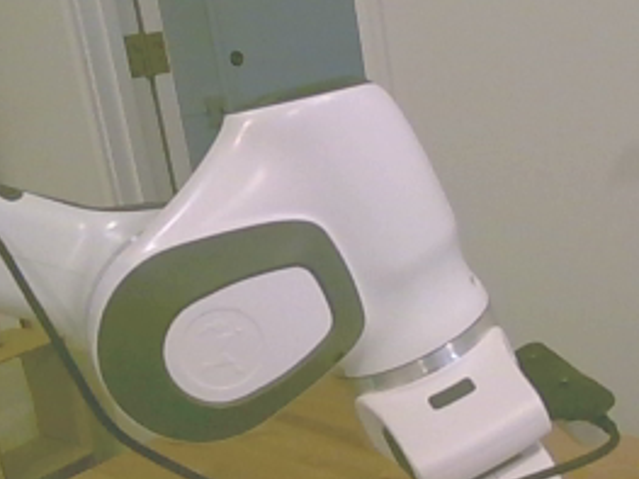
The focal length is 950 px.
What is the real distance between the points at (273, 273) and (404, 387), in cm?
8.9
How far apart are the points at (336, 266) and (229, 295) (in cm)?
4.7
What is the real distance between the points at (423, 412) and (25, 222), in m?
0.216
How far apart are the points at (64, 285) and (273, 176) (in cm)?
14.5
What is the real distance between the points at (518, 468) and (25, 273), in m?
0.257
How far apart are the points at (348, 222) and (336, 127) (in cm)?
4.1
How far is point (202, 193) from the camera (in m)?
0.404
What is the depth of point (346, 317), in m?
0.402
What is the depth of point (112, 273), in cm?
39.5
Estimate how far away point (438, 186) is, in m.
0.441
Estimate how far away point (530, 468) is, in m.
0.408
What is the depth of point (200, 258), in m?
0.381
